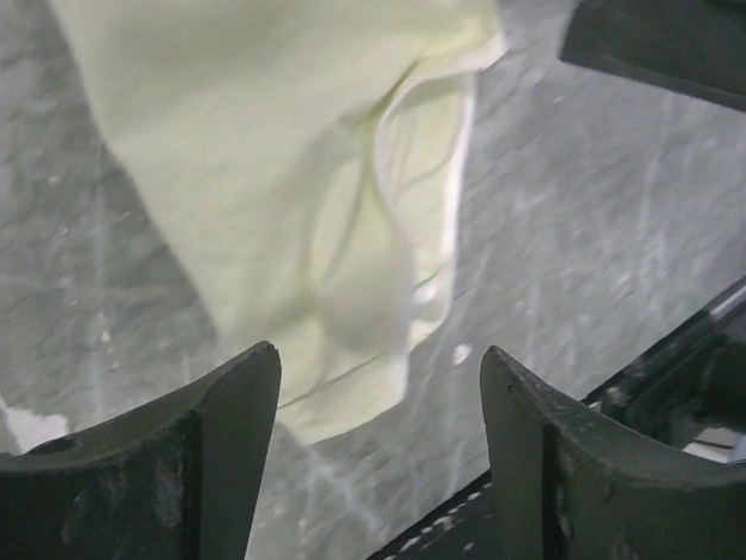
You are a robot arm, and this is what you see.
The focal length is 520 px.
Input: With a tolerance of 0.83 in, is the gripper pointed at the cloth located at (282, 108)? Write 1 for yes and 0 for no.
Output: 0
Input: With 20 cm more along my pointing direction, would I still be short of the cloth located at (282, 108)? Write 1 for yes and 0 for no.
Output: 0
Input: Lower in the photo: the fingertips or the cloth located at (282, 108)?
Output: the fingertips
